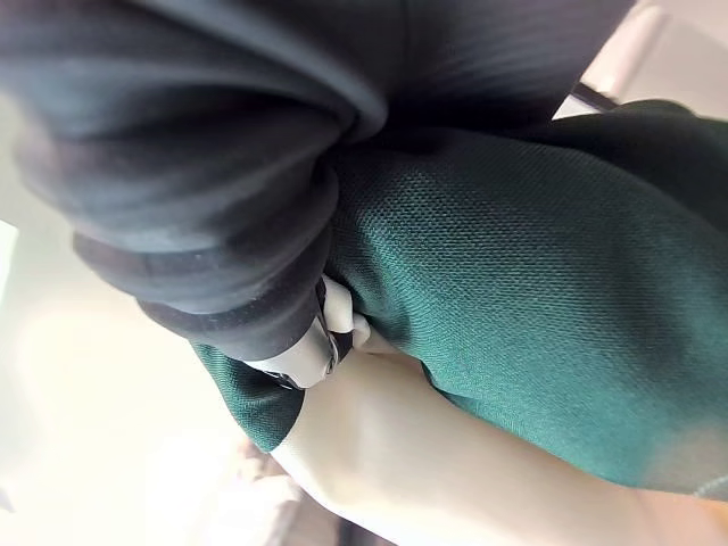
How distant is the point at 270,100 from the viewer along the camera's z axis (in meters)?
0.052

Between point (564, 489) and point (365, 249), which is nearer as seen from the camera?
point (365, 249)

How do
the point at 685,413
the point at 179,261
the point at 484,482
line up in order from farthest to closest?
the point at 484,482 > the point at 685,413 > the point at 179,261

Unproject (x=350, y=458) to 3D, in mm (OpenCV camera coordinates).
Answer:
(-2, 64, 130)

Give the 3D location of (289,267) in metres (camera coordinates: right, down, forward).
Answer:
(-0.014, -0.004, 0.071)

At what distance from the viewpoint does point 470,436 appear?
134 mm

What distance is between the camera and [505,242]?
68mm

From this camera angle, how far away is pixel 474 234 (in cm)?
6.8

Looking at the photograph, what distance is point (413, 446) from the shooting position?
5.18 inches

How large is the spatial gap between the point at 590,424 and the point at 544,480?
0.046 metres

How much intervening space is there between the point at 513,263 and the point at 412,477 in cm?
9.5

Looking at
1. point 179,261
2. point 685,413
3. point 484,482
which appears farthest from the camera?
point 484,482

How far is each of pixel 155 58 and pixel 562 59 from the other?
0.084 meters

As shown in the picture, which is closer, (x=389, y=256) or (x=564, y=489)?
(x=389, y=256)

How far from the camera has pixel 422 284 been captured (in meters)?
0.074

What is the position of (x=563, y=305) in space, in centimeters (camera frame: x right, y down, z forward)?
(4.4, 0.4, 7.3)

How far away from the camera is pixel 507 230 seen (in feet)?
0.224

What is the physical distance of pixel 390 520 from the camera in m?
0.127

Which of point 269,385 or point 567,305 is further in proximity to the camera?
point 269,385

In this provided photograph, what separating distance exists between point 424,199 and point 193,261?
45 mm

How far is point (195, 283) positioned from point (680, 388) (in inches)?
4.69

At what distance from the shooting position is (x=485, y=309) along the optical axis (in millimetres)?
74

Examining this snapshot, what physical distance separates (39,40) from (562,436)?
0.138 metres
